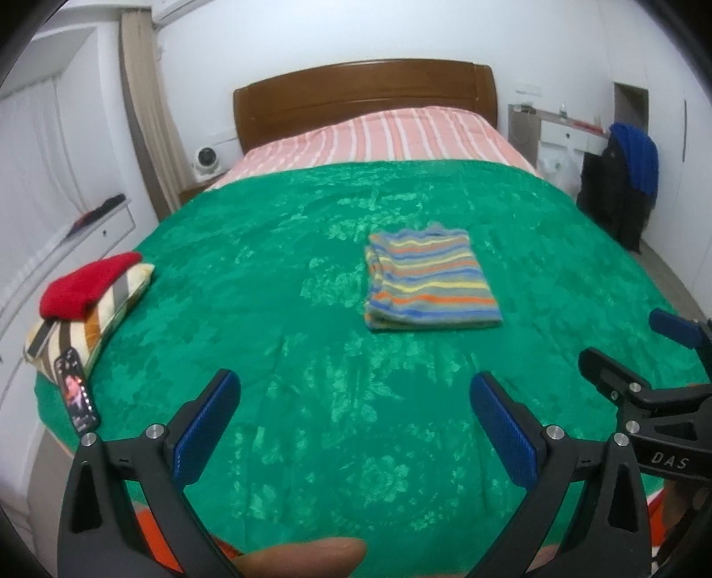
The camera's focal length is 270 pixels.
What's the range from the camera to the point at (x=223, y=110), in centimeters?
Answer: 159.7 cm
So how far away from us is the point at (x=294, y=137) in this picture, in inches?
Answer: 60.4 in
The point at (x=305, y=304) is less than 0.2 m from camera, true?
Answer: no
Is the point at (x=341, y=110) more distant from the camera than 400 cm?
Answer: no
